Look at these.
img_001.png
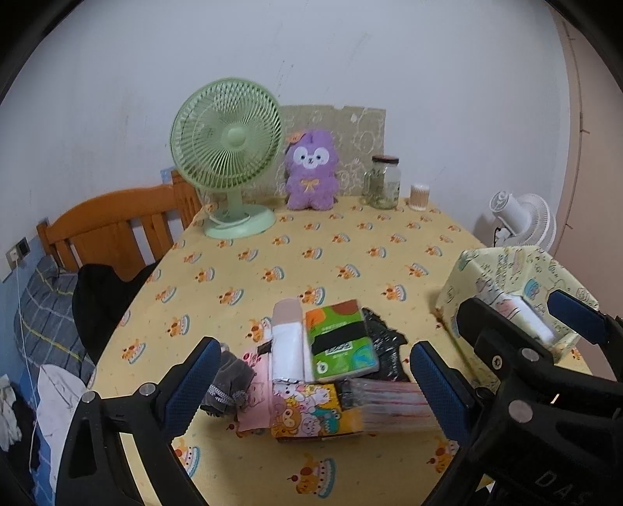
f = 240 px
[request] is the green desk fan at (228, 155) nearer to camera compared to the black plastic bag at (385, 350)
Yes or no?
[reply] No.
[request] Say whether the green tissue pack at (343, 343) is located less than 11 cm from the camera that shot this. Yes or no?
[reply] No.
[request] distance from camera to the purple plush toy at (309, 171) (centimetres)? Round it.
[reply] 56 cm.
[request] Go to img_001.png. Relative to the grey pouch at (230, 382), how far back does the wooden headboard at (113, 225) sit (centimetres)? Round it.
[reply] 43 cm.
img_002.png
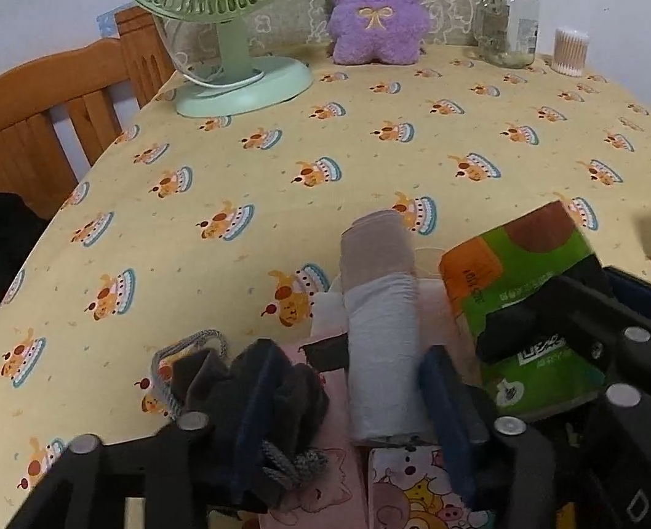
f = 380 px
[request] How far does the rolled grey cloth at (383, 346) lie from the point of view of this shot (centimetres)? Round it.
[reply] 13 cm.
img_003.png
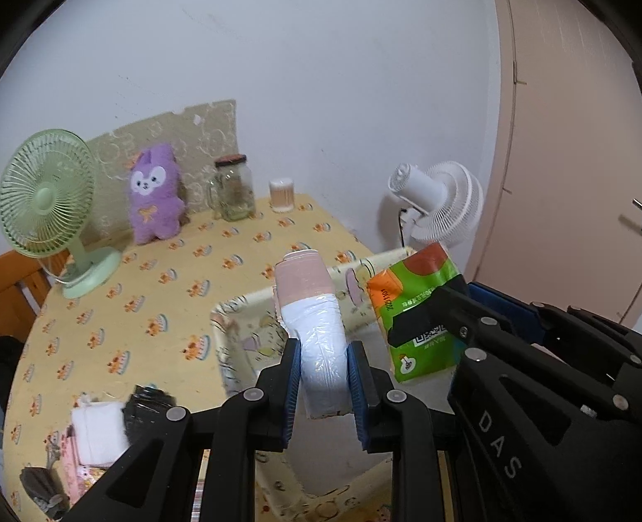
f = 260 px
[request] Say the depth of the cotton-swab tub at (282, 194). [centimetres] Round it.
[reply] 56 cm.
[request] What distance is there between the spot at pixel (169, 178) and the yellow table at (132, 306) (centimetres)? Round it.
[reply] 30 cm.
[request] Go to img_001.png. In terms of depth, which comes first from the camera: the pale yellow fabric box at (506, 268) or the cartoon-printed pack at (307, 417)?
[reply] The cartoon-printed pack.
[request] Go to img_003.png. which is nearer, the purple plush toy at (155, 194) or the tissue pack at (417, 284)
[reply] The tissue pack.
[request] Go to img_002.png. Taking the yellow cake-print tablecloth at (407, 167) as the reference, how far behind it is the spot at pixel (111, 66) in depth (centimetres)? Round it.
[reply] 24 cm.
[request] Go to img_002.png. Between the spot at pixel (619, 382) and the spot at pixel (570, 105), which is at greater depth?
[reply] The spot at pixel (570, 105).
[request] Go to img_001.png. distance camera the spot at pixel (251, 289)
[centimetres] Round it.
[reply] 35 cm.
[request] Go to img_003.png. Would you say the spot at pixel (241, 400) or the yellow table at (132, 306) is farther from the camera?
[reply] The yellow table at (132, 306).
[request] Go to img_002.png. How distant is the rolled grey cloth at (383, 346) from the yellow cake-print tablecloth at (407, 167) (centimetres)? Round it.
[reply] 18 cm.
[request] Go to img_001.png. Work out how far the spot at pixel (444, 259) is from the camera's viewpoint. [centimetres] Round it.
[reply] 40 cm.
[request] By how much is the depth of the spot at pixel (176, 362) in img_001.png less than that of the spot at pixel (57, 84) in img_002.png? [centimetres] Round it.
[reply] 28 cm.
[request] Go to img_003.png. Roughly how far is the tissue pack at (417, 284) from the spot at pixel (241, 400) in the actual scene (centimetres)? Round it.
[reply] 11 cm.
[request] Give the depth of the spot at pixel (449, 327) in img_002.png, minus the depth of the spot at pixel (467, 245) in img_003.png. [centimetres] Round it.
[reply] -100 cm.
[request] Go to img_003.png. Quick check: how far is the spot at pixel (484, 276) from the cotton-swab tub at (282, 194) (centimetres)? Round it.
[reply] 109 cm.
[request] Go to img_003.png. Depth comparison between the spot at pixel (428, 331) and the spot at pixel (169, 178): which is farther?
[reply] The spot at pixel (169, 178).
